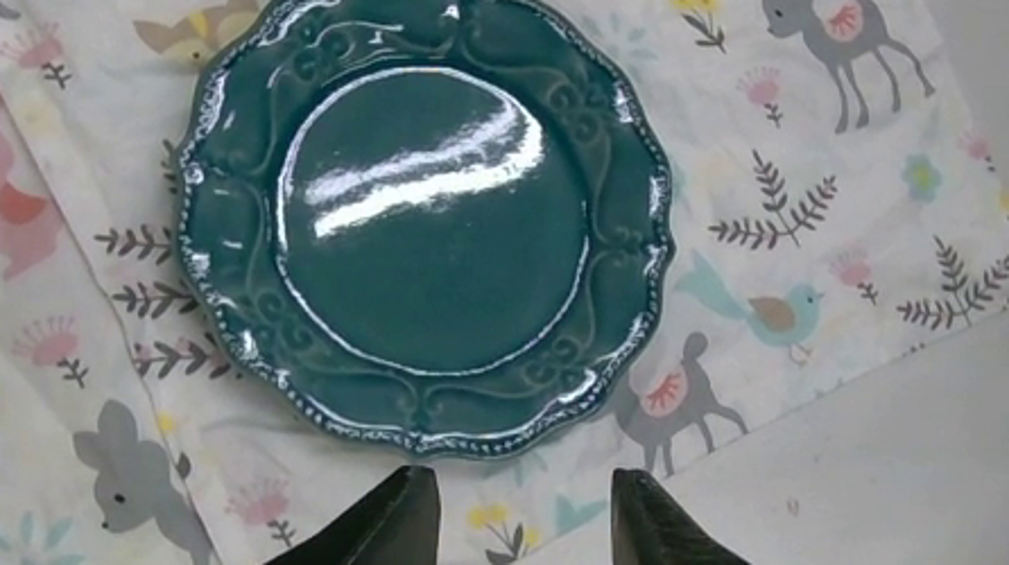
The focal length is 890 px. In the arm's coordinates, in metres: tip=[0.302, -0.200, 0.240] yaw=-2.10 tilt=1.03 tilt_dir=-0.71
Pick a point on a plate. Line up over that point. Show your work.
Plate: pixel (424, 240)
Where the gripper would land: (384, 487)
Error right in the picture ≈ 0.014 m
Error up in the picture ≈ 0.102 m
Picture right, in the arm's axes = (cos(yaw), sin(yaw)) = (cos(-2.10), sin(-2.10)) = (-0.505, -0.863)
Picture up, in the arm's axes = (-sin(yaw), cos(yaw)) = (0.863, -0.505)
Move = error right × picture right + error up × picture up = 0.014 × (-0.505, -0.863) + 0.102 × (0.863, -0.505) = (0.081, -0.064) m
New position = tip + move = (0.302, -0.200) + (0.081, -0.064) = (0.383, -0.264) m
Length of the move = √(0.081² + (-0.064)²) = 0.103 m
Lined up before moving (within 0.02 m)? 0.103 ≥ 0.02, so no
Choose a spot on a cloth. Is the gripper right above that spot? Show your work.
Cloth: pixel (53, 466)
Where the gripper would land: (384, 487)
Error right in the picture ≈ -0.123 m
Error up in the picture ≈ 0.008 m
Picture right, in the arm's axes = (cos(yaw), sin(yaw)) = (cos(-2.10), sin(-2.10)) = (-0.505, -0.863)
Picture up, in the arm's axes = (-sin(yaw), cos(yaw)) = (0.863, -0.505)
Move = error right × picture right + error up × picture up = -0.123 × (-0.505, -0.863) + 0.008 × (0.863, -0.505) = (0.069, 0.102) m
New position = tip + move = (0.302, -0.200) + (0.069, 0.102) = (0.371, -0.098) m
Length of the move = √(0.069² + 0.102²) = 0.123 m
Lined up (within 0.02 m)? 0.123 ≥ 0.02, so no
